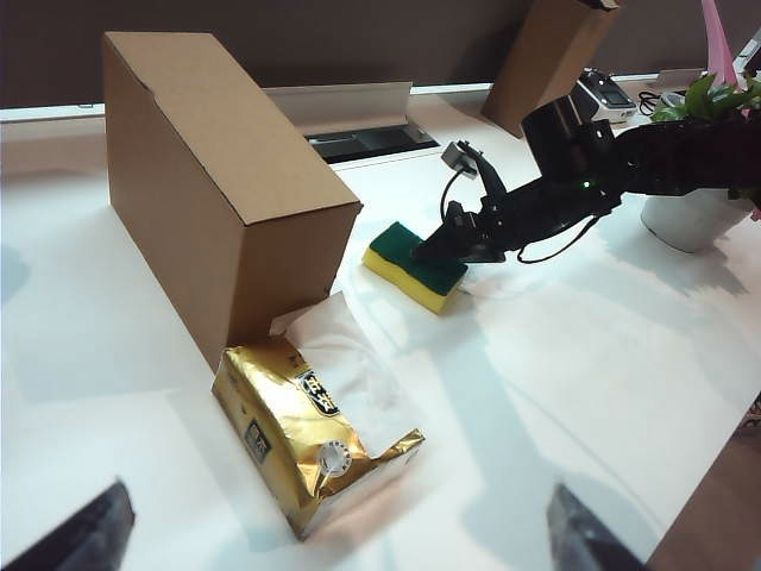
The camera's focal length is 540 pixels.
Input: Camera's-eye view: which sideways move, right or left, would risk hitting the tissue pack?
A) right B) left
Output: B) left
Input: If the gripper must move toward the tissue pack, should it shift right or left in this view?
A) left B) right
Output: A) left
